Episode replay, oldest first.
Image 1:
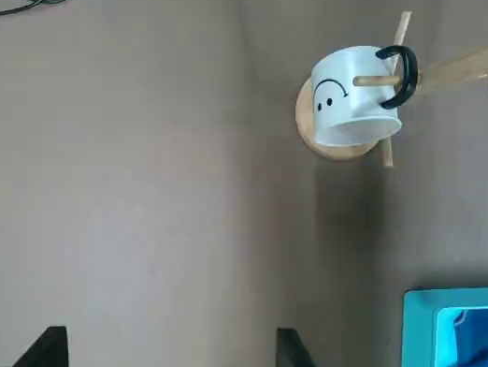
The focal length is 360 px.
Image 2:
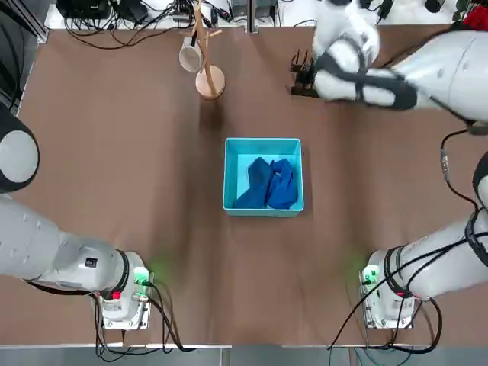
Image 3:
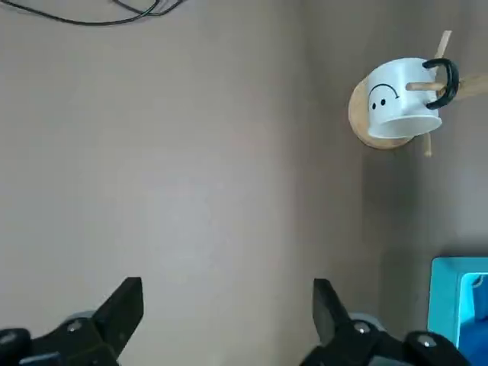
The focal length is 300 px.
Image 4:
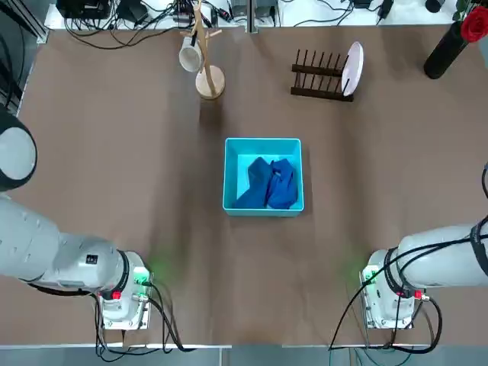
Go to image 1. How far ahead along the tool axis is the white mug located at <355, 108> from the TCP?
Approximately 9.7 inches.
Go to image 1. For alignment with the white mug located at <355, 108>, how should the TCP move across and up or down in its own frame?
6.9 inches to the right and 5.3 inches up, roughly.
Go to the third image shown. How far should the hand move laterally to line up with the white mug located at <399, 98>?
About 8.1 inches to the right, I think.
